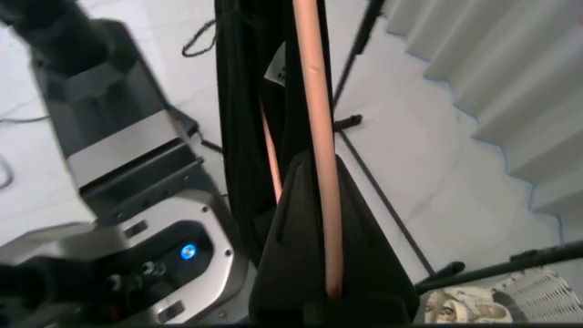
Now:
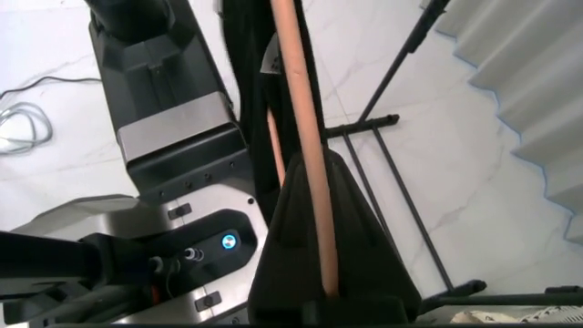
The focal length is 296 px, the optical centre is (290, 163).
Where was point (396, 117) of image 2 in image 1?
[359, 117]
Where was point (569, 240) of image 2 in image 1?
[534, 211]
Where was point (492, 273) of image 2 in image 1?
[469, 254]
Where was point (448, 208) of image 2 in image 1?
[420, 197]
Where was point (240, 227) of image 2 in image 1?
[197, 236]
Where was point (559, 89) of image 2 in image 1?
[502, 73]
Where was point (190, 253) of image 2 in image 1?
[148, 268]
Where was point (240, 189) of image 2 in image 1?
[194, 200]
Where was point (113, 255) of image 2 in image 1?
[59, 276]
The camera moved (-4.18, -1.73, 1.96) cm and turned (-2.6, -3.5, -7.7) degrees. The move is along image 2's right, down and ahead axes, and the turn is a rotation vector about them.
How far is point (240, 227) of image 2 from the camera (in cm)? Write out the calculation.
Match in image 1: (197, 236)
Lens distortion: small
Corrected for the turn = (197, 236) rotated by (2.6, 3.5, 7.7) degrees = (209, 209)
Parallax in x = 209 - 240 = -31 px
Pixels from centre = 209 - 290 = -81 px
Depth = (focal length * move right - pixels from centre * move ahead) / parallax = (296 * (-4.18) - (-81) * 1.96) / (-31) = (-1237.28 - (-158.76)) / (-31) = -1078.52 / (-31) = 34.8 cm
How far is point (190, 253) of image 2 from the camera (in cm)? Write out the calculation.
Match in image 1: (148, 268)
Lens distortion: small
Corrected for the turn = (148, 268) rotated by (2.6, 3.5, 7.7) degrees = (160, 233)
Parallax in x = 160 - 190 = -30 px
Pixels from centre = 160 - 290 = -130 px
Depth = (focal length * move right - pixels from centre * move ahead) / parallax = (296 * (-4.18) - (-130) * 1.96) / (-30) = (-1237.28 - (-254.8)) / (-30) = -982.48 / (-30) = 32.7 cm
